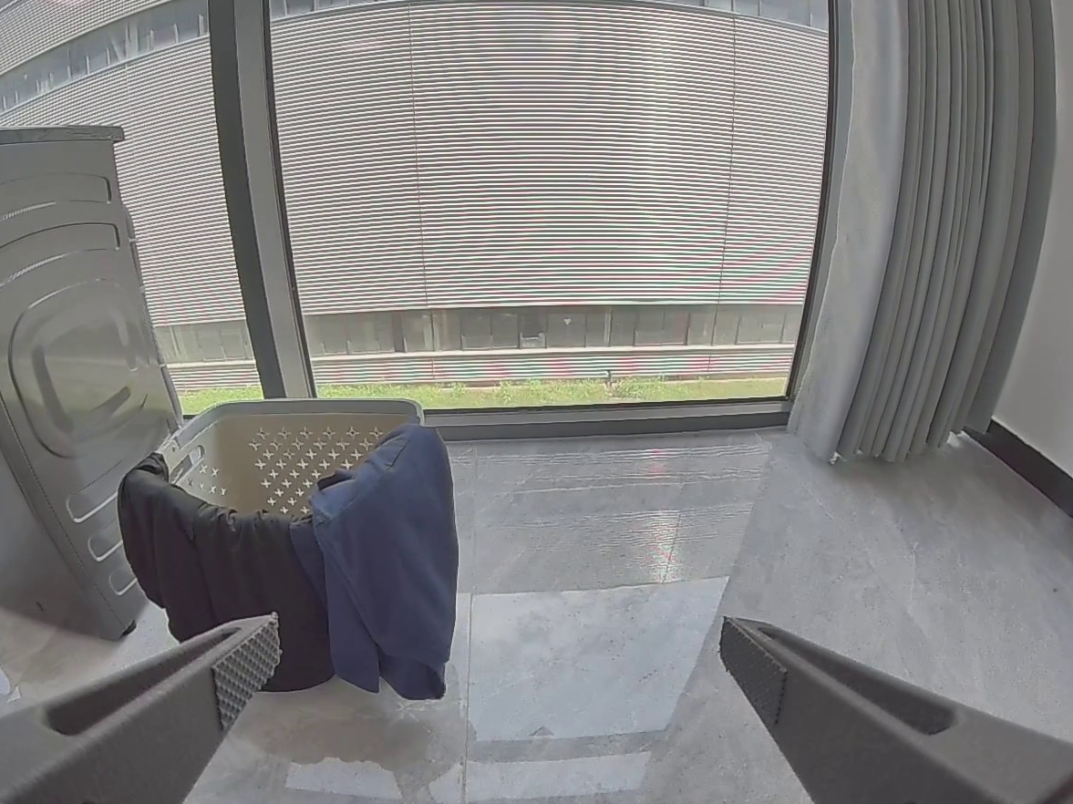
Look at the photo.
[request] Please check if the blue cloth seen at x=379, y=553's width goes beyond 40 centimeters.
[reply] no
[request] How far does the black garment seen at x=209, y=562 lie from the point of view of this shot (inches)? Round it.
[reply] 20 inches
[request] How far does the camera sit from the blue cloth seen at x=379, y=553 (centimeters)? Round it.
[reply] 49 centimeters
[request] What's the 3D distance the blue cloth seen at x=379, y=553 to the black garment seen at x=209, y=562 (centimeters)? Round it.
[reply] 23 centimeters
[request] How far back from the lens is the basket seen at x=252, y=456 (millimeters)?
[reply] 760 millimeters
